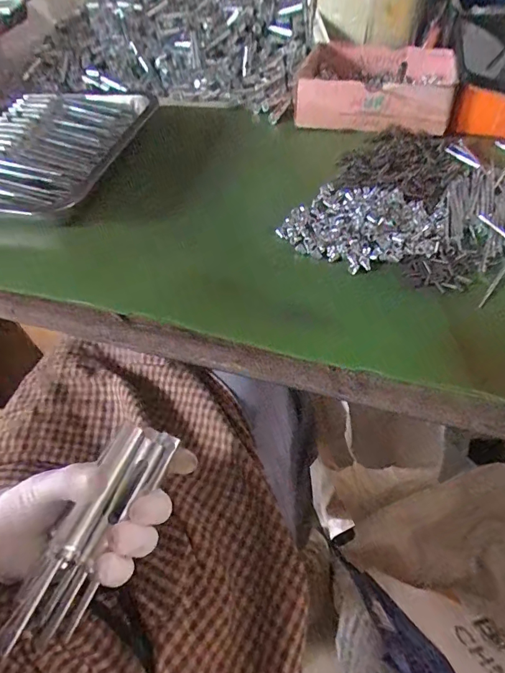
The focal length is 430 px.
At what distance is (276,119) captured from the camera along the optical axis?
0.540 meters

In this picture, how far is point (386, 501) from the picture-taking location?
1.497 feet

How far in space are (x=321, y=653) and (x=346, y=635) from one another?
6.2 cm

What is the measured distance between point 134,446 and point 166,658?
131mm

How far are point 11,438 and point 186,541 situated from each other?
0.221m

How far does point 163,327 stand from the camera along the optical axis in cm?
33.4

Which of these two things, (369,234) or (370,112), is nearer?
(369,234)

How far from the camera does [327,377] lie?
12.31 inches

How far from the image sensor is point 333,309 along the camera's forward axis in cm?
34.1

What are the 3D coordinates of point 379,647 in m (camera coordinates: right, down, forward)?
(0.160, 0.391, 0.536)

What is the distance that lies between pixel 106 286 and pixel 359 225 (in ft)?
1.031

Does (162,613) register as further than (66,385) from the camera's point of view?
No

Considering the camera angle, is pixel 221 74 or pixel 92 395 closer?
pixel 92 395

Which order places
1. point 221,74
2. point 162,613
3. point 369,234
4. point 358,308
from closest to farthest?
point 162,613, point 358,308, point 369,234, point 221,74

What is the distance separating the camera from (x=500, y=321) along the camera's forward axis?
12.83 inches

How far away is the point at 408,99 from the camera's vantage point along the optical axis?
1.500 ft

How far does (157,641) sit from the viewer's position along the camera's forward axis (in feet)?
0.890

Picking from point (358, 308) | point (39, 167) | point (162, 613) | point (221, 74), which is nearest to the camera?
point (162, 613)

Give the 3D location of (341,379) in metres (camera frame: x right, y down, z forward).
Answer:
(0.064, 0.031, 0.310)

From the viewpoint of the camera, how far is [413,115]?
1.542 ft

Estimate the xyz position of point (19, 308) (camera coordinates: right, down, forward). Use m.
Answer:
(-0.195, -0.023, 0.358)

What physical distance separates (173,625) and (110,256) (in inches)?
14.45

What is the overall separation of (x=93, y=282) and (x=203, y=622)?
0.376 metres
